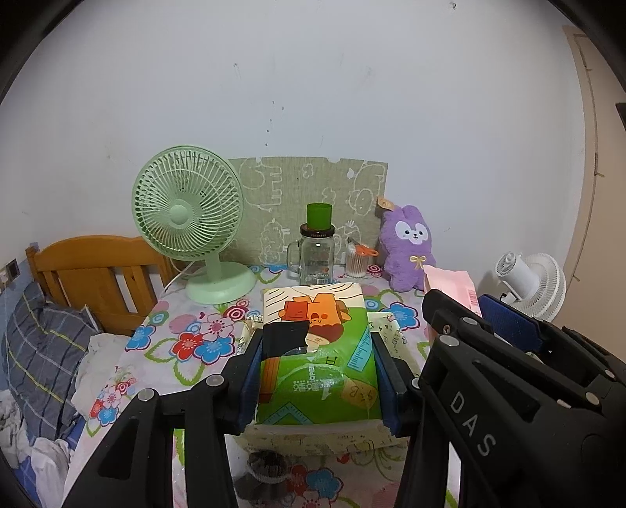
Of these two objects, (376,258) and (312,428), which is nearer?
(312,428)

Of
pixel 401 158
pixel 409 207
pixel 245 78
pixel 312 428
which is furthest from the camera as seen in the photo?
pixel 409 207

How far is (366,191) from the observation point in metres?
0.580

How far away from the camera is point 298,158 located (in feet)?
1.741

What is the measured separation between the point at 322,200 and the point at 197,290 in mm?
369

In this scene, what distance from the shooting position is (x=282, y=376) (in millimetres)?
86

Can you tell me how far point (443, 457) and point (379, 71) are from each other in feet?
2.231

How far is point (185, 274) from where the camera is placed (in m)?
0.575

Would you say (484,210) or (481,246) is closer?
(484,210)

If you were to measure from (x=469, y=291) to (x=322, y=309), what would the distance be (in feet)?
0.333

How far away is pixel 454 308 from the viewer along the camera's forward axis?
103 mm

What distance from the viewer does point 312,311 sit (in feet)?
0.364

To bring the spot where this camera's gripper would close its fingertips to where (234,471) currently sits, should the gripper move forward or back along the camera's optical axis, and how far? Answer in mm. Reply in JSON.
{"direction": "forward", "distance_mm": 61}

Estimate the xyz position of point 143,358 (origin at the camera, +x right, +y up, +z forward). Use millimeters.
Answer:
(-300, -148, 323)

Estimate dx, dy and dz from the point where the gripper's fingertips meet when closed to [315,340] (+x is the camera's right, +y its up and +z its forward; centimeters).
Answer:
(0.0, 0.6, -3.1)

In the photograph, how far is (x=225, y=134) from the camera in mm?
483

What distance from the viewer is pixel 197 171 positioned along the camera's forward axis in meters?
0.323

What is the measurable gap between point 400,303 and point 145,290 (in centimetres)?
73.3

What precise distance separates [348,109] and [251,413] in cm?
60.8

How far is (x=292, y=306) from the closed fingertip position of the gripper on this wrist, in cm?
2.8

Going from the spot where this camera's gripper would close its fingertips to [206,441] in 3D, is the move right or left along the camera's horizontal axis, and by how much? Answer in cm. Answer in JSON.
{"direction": "left", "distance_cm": 2.7}

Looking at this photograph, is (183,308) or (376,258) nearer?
(183,308)

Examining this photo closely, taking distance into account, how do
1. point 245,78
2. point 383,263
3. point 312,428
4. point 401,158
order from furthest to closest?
point 383,263 → point 401,158 → point 245,78 → point 312,428

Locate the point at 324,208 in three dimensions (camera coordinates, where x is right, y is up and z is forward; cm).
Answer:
(1.8, 12.9, 46.7)

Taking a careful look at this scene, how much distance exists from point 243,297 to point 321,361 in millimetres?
446

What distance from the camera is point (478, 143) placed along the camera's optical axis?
1.693ft

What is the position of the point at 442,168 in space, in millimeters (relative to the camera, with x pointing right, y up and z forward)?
(351, 290, 555)
